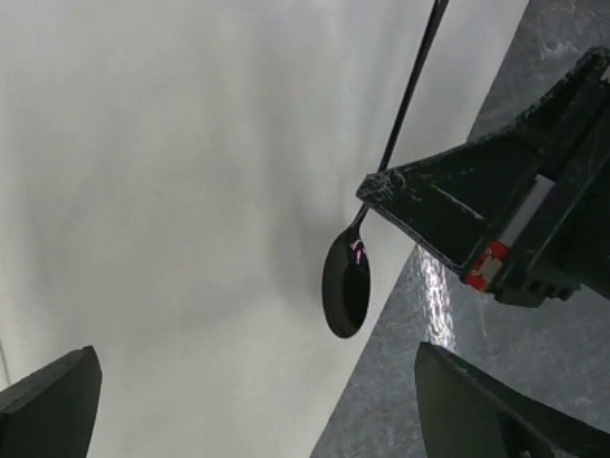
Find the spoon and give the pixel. (347, 285)
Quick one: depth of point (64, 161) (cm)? 29.7 centimetres.
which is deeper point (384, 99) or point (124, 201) That would be point (384, 99).
